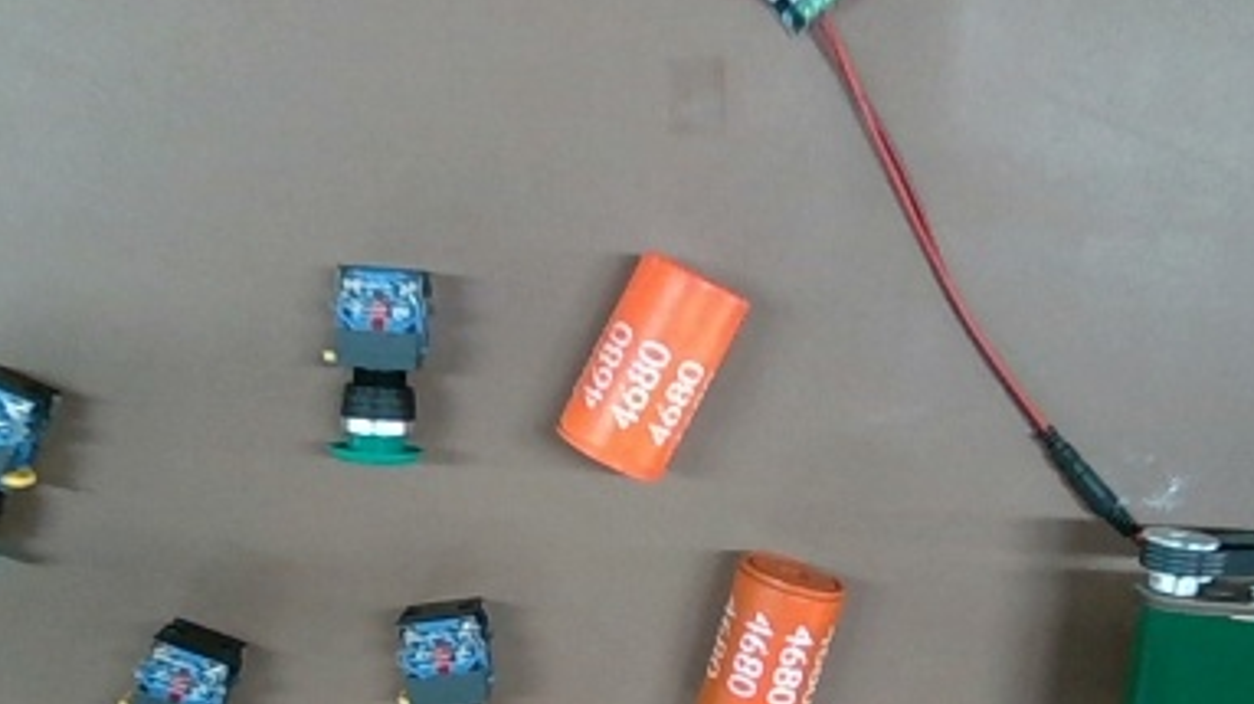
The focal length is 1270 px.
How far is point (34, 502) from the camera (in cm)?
53.0
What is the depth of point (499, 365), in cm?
52.4
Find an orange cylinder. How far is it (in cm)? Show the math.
Position in the image: (672, 329)
Endpoints: (603, 464), (697, 277)
Size in the image = √((697 - 603)² + (464 - 277)²) = 209 px
Actual size ≈ 8.0 cm
Depth = focal length × actual size / size in the image = 1270 × 8.0 / 209 = 48.6 cm
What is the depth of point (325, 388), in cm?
52.4
